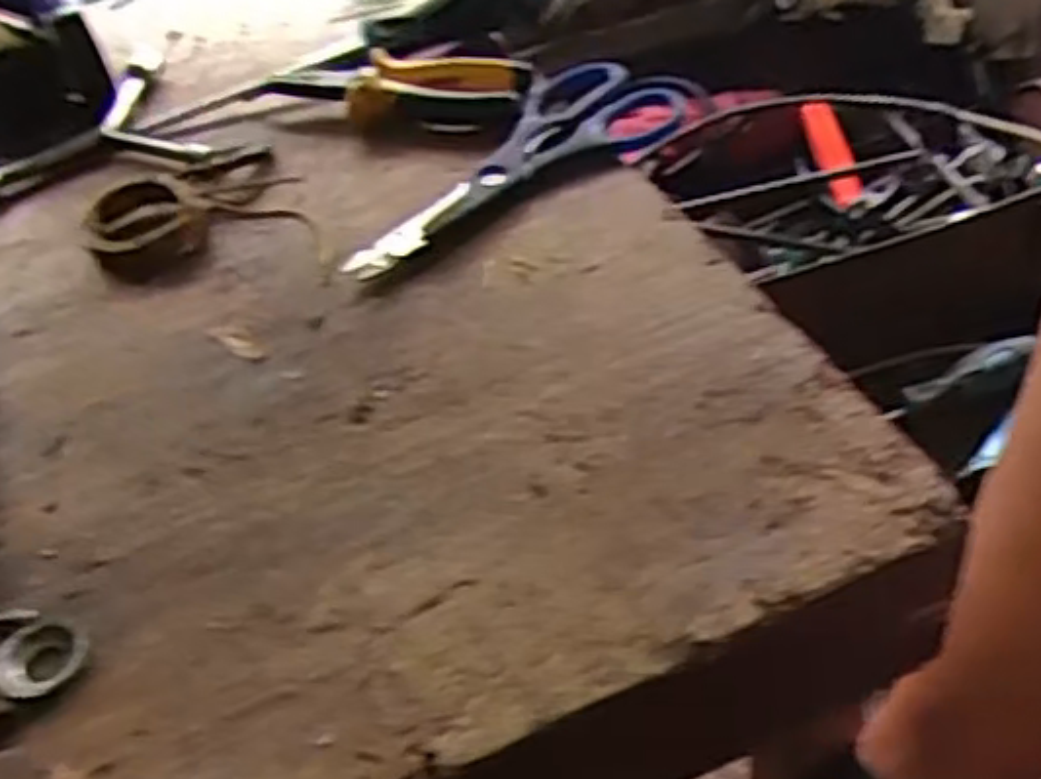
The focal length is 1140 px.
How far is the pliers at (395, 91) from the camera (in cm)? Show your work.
Opposite edges: (270, 77), (523, 96)
True size parallel to the image plane ≈ 13.9 cm
Apparent size = √((523 − 270)² + (96 − 77)²) = 254 px
Depth = focal length × true size ÷ apparent size = 1140 × 13.9 ÷ 254 = 62.4 cm
